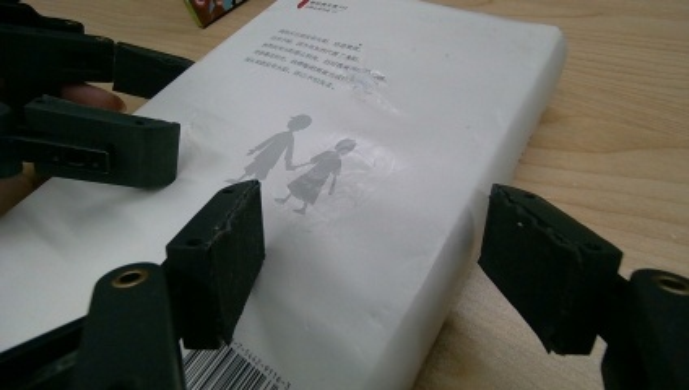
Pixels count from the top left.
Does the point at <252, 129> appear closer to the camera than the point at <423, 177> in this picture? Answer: no
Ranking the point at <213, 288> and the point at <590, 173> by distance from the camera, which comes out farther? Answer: Probably the point at <590, 173>.
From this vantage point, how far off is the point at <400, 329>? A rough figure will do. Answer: Estimated at 81 millimeters.
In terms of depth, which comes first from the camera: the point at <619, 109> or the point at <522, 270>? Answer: I'd say the point at <522, 270>.
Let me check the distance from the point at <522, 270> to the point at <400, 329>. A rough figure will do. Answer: Looks like 30 millimeters.
